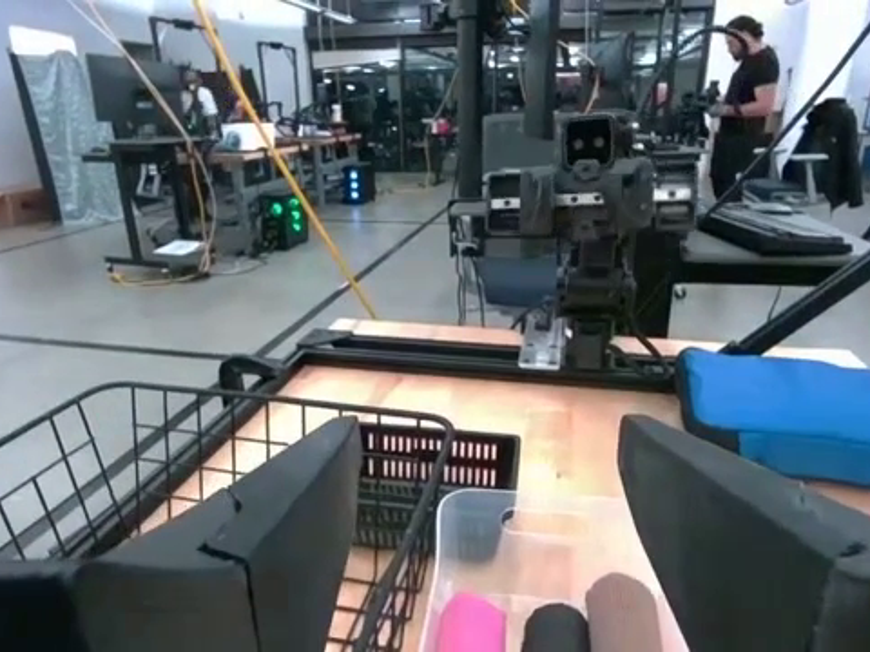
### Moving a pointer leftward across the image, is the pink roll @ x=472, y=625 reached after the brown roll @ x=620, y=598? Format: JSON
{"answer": "yes"}

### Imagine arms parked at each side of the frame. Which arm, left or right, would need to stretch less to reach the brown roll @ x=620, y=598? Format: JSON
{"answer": "right"}

